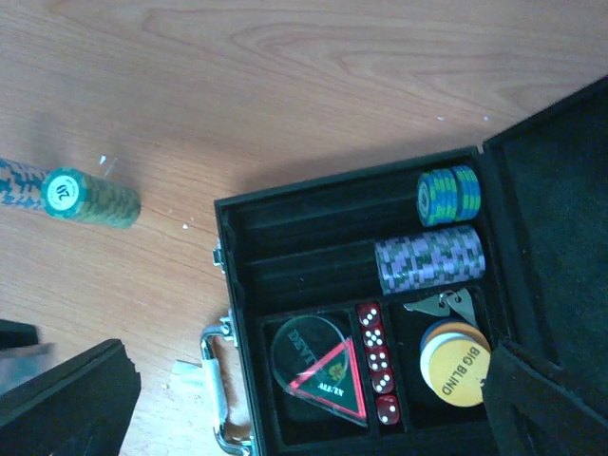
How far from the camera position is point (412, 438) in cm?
27.2

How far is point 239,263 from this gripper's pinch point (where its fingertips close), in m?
0.20

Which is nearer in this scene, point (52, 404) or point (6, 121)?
point (52, 404)

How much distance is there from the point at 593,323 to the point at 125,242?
14.08 inches

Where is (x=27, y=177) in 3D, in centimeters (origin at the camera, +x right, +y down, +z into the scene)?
(-23.2, -4.2, 30.7)

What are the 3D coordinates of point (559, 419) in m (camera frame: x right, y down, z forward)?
(0.045, 0.034, 0.065)

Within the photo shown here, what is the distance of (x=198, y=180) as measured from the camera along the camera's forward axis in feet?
1.09

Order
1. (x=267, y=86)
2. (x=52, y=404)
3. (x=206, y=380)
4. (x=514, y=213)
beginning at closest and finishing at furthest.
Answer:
1. (x=52, y=404)
2. (x=514, y=213)
3. (x=206, y=380)
4. (x=267, y=86)

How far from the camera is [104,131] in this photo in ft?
1.15

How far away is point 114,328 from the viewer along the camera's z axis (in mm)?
332

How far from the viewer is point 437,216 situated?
263 millimetres

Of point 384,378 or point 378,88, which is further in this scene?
point 378,88

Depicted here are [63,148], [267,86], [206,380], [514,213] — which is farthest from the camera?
[63,148]

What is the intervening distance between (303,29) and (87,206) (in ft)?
0.77

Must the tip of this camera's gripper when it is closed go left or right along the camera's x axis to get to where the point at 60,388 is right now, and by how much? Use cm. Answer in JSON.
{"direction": "left", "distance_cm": 4.5}

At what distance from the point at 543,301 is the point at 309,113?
228mm

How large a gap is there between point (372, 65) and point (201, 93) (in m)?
0.15

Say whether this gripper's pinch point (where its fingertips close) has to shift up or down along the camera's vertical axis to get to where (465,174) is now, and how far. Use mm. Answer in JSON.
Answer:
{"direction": "up", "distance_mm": 71}

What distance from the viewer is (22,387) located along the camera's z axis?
2.60 inches

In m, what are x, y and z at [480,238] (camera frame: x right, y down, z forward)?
(0.124, 0.008, 0.263)

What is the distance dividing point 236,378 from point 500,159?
26.7cm

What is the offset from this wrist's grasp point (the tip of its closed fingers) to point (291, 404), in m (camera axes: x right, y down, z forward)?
(-0.012, 0.109, 0.203)

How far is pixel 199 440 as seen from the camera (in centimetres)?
31.3

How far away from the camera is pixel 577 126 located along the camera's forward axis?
20.6 centimetres

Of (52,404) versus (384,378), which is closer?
(52,404)

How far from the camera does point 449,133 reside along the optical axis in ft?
1.00

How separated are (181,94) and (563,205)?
31.4 cm
